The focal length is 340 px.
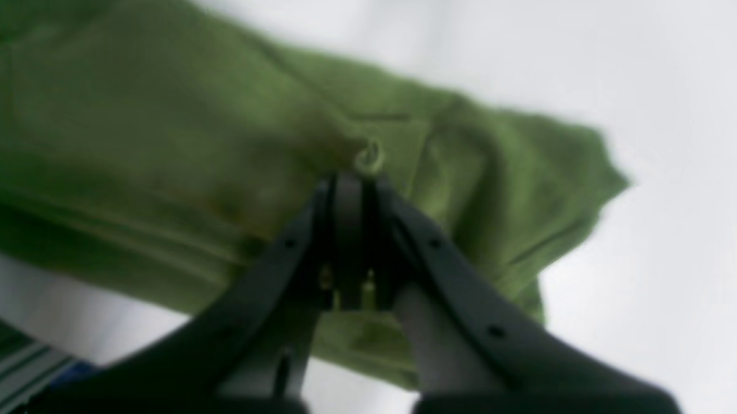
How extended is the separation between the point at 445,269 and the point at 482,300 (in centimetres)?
1.1

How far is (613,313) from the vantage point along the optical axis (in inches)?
7.28

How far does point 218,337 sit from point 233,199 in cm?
10.2

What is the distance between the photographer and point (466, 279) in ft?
0.237

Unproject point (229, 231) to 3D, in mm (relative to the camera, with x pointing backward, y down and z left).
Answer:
(-151, 11, 63)

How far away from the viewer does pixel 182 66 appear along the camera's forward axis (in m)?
0.143

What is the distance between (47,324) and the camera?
190 millimetres

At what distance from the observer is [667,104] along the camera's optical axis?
0.168 metres

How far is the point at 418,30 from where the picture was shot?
0.538ft

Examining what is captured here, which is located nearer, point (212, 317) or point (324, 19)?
point (212, 317)

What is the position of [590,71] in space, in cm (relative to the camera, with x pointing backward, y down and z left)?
(-16.7, -6.7, -11.0)

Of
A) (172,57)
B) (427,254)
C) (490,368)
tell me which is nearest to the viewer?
(490,368)

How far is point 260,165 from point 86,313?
0.146 meters

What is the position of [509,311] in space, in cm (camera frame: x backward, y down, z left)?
(-6.3, 2.0, -2.7)

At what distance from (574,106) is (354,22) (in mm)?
117

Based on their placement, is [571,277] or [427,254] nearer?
[427,254]

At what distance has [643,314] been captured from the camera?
18.5 centimetres

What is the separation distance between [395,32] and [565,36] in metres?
0.084

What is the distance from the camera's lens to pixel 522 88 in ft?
0.548

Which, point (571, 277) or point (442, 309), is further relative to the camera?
point (571, 277)

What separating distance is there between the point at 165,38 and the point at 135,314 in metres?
0.149

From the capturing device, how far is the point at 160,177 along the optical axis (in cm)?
14.9

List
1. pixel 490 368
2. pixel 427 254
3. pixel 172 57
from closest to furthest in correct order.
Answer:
pixel 490 368
pixel 427 254
pixel 172 57
